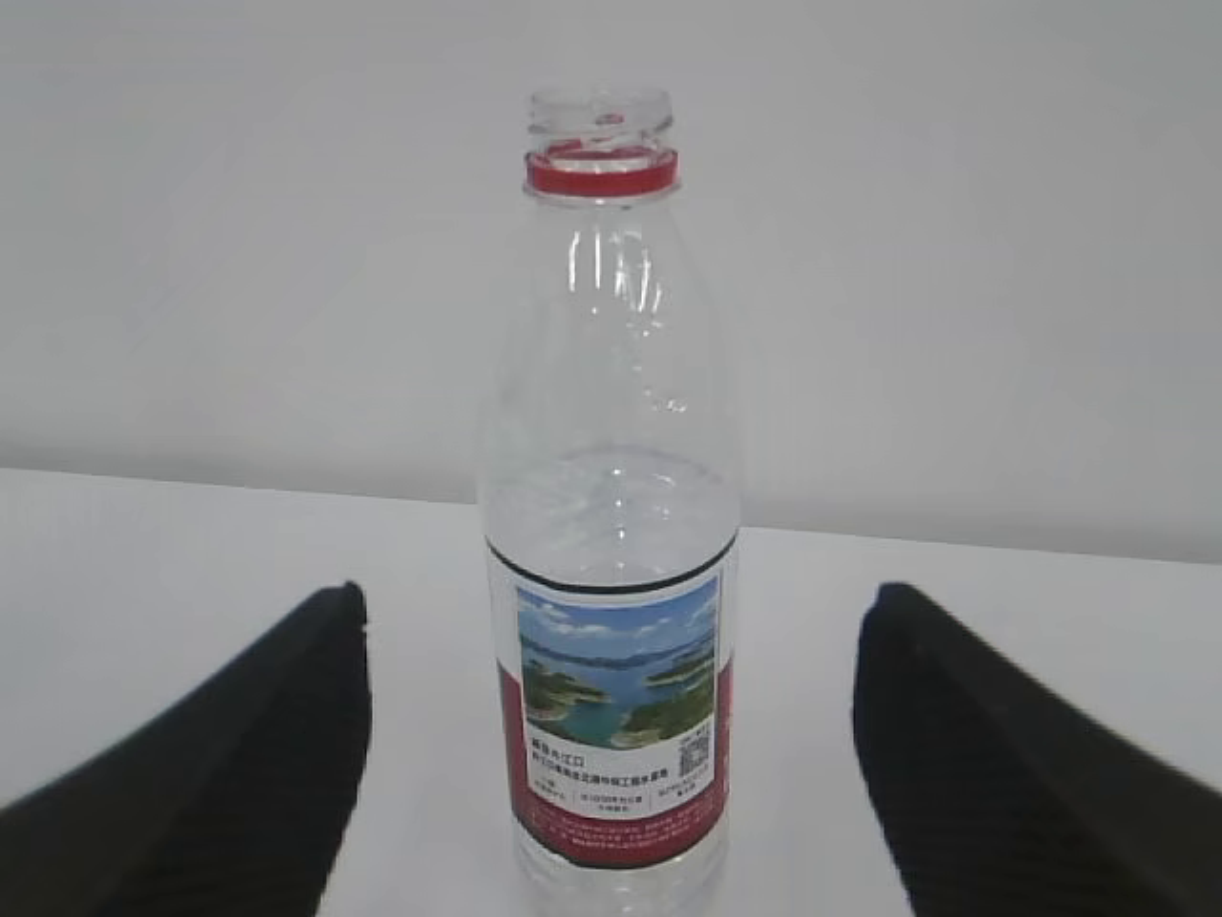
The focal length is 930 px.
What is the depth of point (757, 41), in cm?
37.1
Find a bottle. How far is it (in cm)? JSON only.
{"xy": [608, 469], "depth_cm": 20.0}
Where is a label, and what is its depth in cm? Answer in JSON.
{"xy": [613, 673], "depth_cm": 21.5}
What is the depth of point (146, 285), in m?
0.470
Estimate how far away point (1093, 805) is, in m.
0.071
